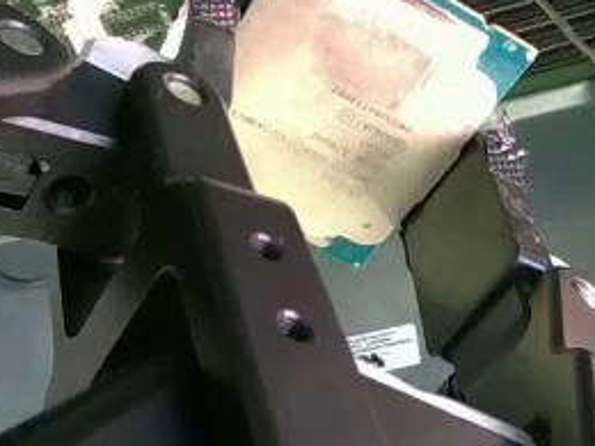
The distance between the lens and the thin locking lever at pixel column 552, row 12 is 12.4 inches.
Point column 161, row 373 has a depth from the camera of 3.0 inches.
Point column 280, row 248 lies at roughly 3.4 inches from the camera.
Depth-wise, of point column 495, row 218 and point column 97, row 138, the nearer is point column 97, row 138.
Of point column 175, row 190 and point column 451, row 101, the more remote from the camera is point column 451, row 101.
The distance between the camera and point column 225, row 337 comes out to 2.9 inches.
